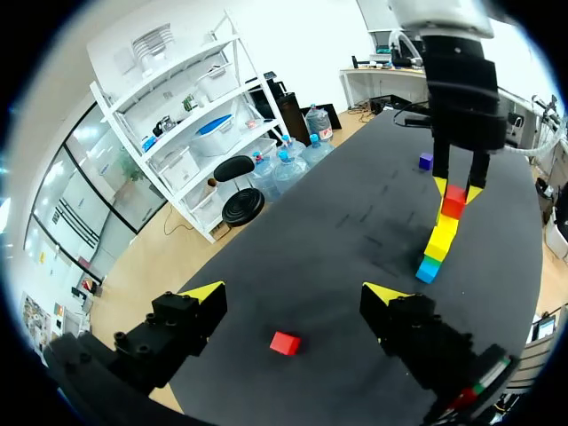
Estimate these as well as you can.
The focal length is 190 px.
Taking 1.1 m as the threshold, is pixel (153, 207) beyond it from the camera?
yes
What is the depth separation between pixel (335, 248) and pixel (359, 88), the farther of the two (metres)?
2.14 m
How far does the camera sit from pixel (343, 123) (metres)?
2.26 m
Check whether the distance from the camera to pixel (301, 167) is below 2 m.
yes
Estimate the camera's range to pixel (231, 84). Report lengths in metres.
1.10 m
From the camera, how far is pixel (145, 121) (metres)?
1.12 m
